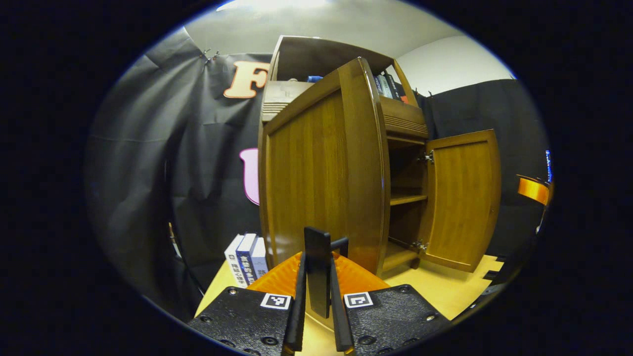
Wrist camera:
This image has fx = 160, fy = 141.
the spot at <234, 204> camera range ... 59.8 cm
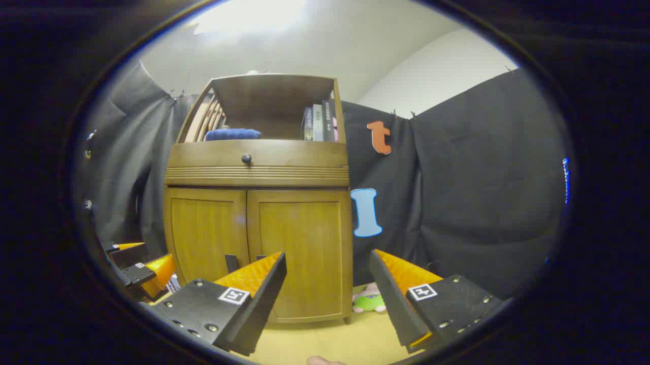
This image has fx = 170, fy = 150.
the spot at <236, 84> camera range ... 54.7 cm
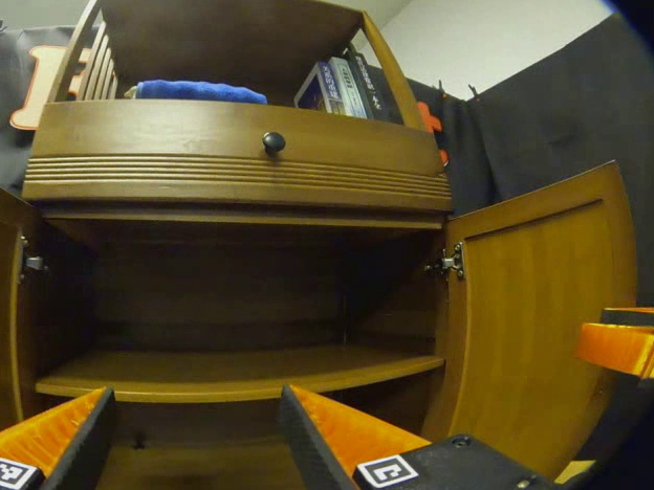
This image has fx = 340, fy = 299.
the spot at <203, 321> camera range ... 58.0 cm
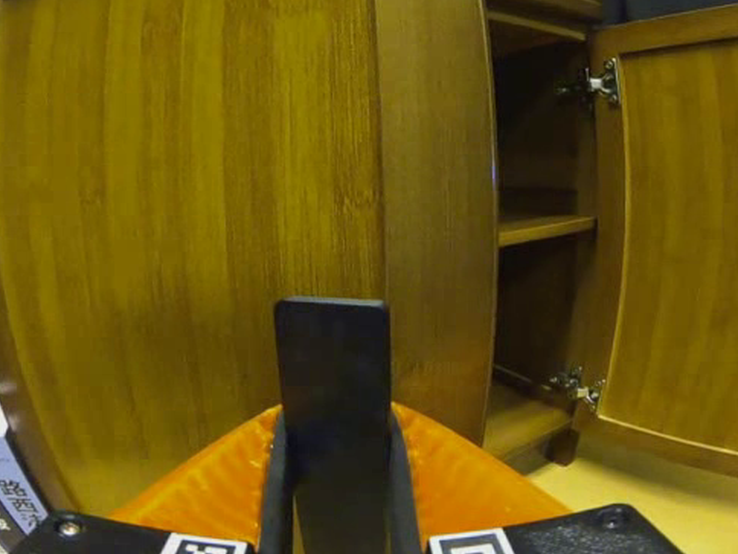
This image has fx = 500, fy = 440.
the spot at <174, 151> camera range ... 14.9 cm
